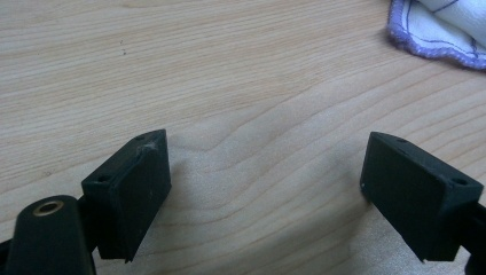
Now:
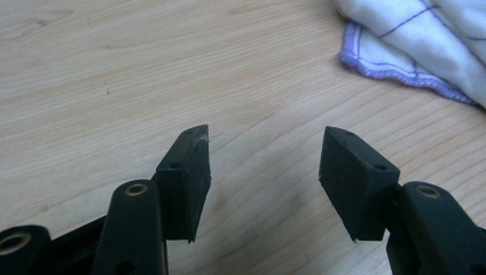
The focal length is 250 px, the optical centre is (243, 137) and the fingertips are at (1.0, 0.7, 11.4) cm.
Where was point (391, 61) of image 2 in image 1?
[447, 39]
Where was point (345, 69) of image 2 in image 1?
[392, 45]
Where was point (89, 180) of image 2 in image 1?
[99, 146]
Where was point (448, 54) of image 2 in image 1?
out of view
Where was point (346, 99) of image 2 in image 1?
[393, 77]
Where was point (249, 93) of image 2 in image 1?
[283, 64]
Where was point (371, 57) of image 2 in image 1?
[423, 34]
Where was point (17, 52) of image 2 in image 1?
[27, 4]
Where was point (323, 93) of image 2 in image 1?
[367, 69]
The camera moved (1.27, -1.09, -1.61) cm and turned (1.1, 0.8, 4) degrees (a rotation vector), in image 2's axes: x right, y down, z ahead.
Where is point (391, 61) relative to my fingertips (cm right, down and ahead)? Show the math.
Same point in image 1: (447, 39)
Lens distortion: small
With the camera's turn undone = (447, 39) rotated by (-1.1, -0.8, -4) degrees = (433, 32)
Shift in x = 433 - 391 = 42 px
Pixels from centre = 433 - 243 = 190 px
Depth = (focal length * move right - pixels from centre * move ahead) / shift = (250 * 1.27 - 190 * (-1.61)) / 42 = (317.5 - (-305.9)) / 42 = 623.4 / 42 = 14.8 cm
Right of the camera ≈ 8.9 cm
Down from the camera ≈ -4.6 cm
From the fingertips = (right, down, depth) - fingertips = (8.9, -4.6, 14.8) - (1.0, 0.7, 11.4) = (7.9, -5.3, 3.4) cm
Between the fingers? no
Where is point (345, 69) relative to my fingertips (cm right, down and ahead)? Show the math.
Same point in image 1: (392, 45)
Lens distortion: small
With the camera's turn undone = (392, 45) rotated by (-1.1, -0.8, -4) degrees = (380, 41)
Shift in x = 380 - 345 = 35 px
Pixels from centre = 380 - 243 = 137 px
Depth = (focal length * move right - pixels from centre * move ahead) / shift = (250 * 1.27 - 137 * (-1.61)) / 35 = (317.5 - (-220.57)) / 35 = 538.07 / 35 = 15.4 cm
Right of the camera ≈ 6.4 cm
Down from the camera ≈ -4.3 cm
From the fingertips = (right, down, depth) - fingertips = (6.4, -4.3, 15.4) - (1.0, 0.7, 11.4) = (5.4, -5.0, 4.0) cm
Between the fingers? no
